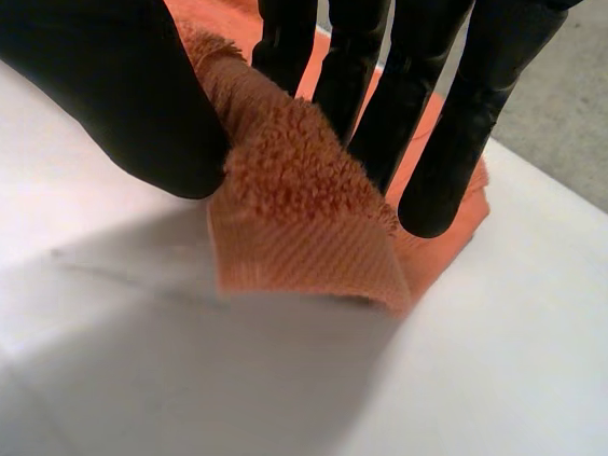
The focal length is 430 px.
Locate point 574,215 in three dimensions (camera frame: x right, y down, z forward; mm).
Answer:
(250, -12, 394)

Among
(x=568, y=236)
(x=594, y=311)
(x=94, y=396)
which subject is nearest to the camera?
(x=94, y=396)

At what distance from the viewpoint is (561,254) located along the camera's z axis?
0.279m

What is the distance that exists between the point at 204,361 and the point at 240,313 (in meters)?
0.019

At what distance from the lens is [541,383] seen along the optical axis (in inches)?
6.11

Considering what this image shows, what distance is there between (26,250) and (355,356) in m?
0.095

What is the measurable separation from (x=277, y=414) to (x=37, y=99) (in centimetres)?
14.2

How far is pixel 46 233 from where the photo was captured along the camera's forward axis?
0.114 metres

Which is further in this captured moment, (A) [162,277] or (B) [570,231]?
(B) [570,231]

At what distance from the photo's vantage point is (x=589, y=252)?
1.026 feet

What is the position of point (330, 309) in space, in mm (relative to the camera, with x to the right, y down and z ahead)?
(9, 27, 138)

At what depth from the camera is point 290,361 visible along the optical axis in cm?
11.8

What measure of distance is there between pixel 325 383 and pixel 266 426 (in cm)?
2.1

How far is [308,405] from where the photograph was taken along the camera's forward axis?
11.1 centimetres

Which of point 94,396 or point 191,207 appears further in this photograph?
point 191,207

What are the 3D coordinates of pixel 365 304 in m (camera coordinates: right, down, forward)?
(0.021, 0.026, 0.147)

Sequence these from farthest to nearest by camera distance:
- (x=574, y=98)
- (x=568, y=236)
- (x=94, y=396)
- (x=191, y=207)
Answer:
(x=574, y=98), (x=568, y=236), (x=191, y=207), (x=94, y=396)

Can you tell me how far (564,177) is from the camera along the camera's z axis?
49.5 centimetres

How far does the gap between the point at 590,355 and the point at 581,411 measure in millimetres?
44

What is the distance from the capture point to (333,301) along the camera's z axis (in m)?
0.142

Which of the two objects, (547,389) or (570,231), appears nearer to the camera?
(547,389)

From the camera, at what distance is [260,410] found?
0.105m

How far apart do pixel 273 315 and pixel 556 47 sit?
1.631 ft
